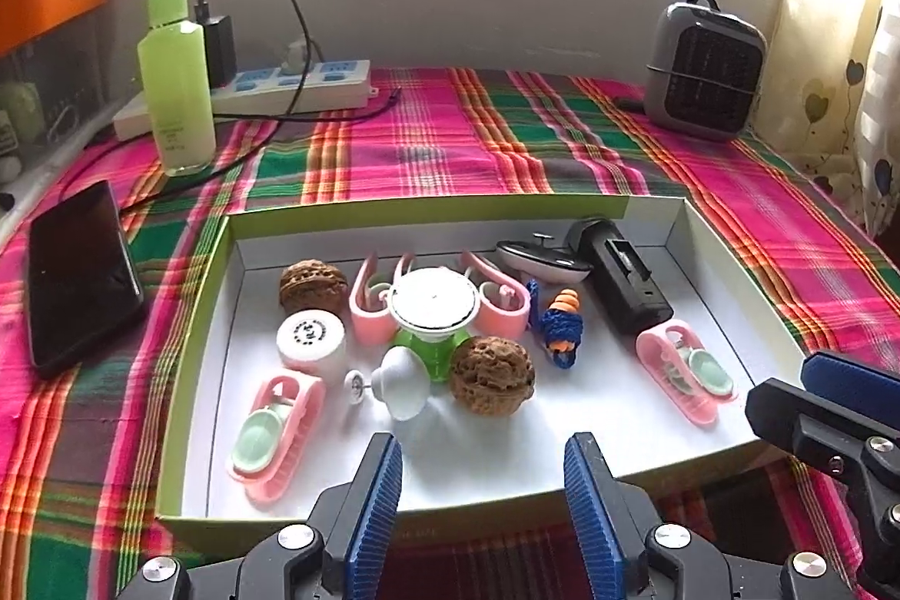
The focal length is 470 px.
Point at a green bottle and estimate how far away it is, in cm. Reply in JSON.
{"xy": [174, 80], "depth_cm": 23.7}
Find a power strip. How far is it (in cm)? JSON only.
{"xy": [287, 83], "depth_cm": 35.2}
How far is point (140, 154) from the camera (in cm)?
30.9
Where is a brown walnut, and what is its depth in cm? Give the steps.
Pixel: (492, 375)
Edge pixels: (448, 376), (535, 376)
Span in pixels = 535 - 448 = 87 px
Actual span: about 3.1 cm
Distance = focal length * actual span / span in pixels = 470 * 3.1 / 87 = 16.7 cm
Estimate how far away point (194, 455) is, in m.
0.134
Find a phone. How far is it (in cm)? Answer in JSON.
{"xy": [78, 272], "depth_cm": 19.4}
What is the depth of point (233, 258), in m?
0.200
